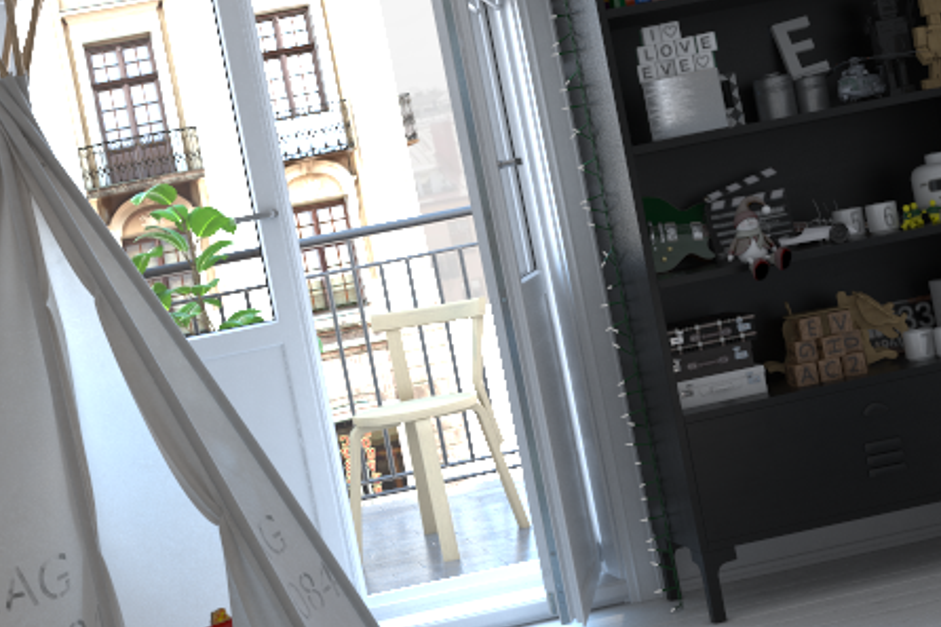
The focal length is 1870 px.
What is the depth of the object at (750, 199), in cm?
442.1
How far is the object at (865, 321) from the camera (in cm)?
440.7
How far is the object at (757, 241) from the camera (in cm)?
414.8
